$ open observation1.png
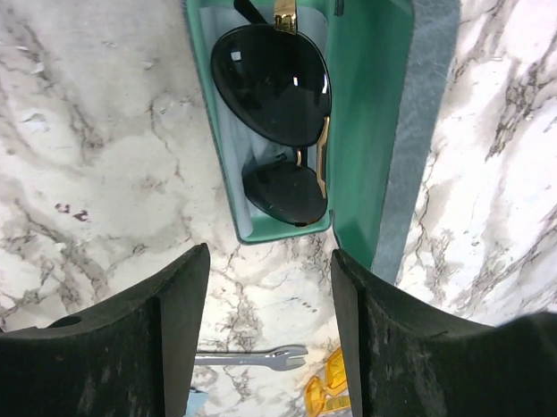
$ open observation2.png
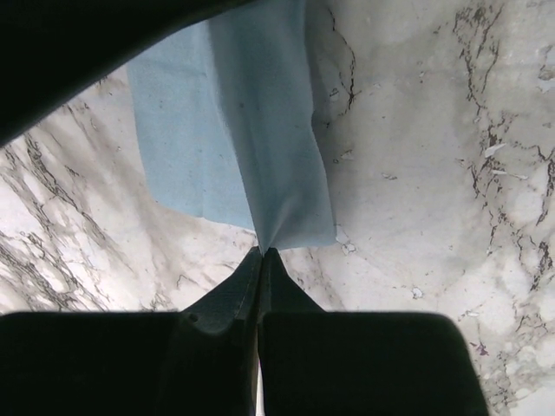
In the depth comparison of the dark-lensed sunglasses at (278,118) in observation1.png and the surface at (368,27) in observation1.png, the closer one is the surface at (368,27) in observation1.png.
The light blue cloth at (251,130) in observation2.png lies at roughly 13.1 cm from the camera.
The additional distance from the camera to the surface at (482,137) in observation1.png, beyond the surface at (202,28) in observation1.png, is 8.7 cm.
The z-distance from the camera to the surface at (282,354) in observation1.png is 39.6 cm.
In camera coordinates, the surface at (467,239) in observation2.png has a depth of 14.2 cm.
